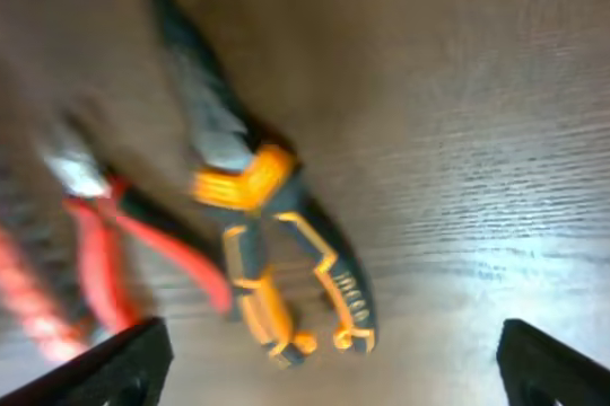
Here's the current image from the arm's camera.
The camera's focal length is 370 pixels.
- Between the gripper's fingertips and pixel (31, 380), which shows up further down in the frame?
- Pixel (31, 380)
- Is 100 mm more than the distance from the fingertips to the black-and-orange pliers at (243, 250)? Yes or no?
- Yes
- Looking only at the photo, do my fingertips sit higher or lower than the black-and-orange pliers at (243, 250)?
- Lower
